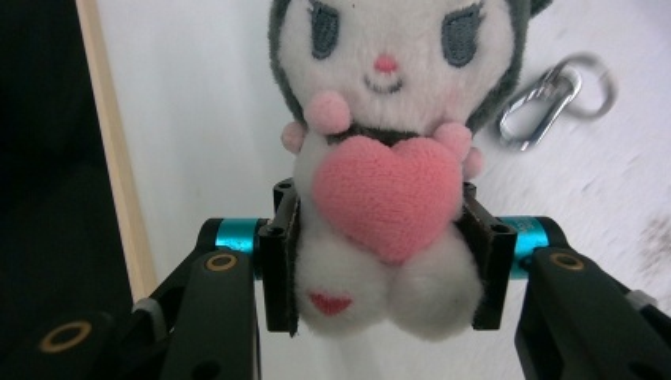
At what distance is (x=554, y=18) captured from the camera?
0.578 feet

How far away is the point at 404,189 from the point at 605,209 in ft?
0.444

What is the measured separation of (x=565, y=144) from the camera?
0.521 feet

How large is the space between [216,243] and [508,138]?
0.136 metres

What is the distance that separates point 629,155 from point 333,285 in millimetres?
163

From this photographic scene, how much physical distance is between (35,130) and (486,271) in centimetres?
44.2

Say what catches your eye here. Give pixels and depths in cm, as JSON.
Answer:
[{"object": "plush toy", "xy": [380, 197], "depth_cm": 6.7}]

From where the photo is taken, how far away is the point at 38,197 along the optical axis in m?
0.301

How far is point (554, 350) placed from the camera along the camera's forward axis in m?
0.065

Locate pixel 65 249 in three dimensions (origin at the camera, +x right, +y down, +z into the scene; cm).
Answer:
(-22.0, 4.9, 27.8)

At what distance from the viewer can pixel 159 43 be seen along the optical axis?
18.2cm

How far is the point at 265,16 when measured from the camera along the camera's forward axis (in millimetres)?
183

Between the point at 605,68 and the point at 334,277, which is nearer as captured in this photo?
the point at 334,277

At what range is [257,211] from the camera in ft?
0.516

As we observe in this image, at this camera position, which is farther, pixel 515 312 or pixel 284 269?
pixel 515 312

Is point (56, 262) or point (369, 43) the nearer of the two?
point (369, 43)

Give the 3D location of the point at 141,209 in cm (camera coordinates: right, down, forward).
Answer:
(-9.1, 1.0, 16.1)

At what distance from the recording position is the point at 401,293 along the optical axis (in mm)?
73
